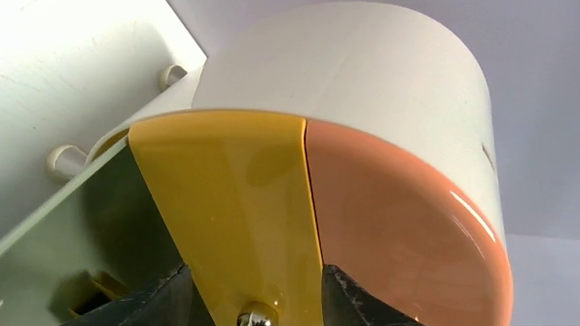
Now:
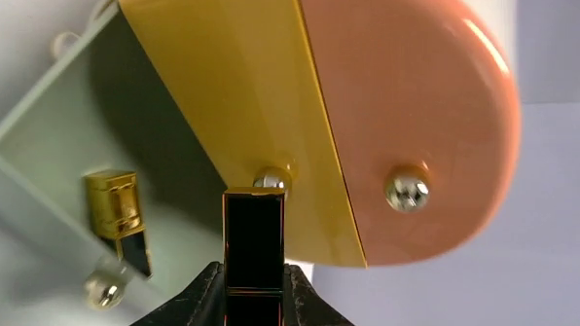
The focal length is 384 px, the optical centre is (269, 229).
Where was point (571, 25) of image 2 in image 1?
[529, 175]
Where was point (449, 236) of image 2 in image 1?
out of view
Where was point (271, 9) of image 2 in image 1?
[278, 167]
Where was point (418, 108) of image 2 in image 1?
[414, 270]
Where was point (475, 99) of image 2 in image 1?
[469, 270]
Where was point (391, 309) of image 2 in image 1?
out of view
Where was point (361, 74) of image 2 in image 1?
[360, 233]
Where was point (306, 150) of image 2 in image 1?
[296, 291]
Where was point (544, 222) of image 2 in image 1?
out of view
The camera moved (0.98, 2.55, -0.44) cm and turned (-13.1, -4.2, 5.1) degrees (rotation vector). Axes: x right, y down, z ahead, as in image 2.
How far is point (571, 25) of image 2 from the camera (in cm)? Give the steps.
Match in image 1: (529, 175)
Lens distortion: small
Without the rotation = (529, 175) rotated by (13.1, 4.2, -5.1) degrees = (582, 47)
Parallax in y = 47 - 25 = 22 px
Pixels from centre = 47 - 229 = -182 px
Depth = (focal length · move down - pixels from centre · move ahead) / parallax = (384 · 2.55 - (-182) · (-0.44)) / 22 = (979.2 - 80.08) / 22 = 899.12 / 22 = 40.9 cm
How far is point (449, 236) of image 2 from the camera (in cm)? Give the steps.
Match in image 1: out of view, so can't triangulate
Estimated depth ≈ 21.3 cm
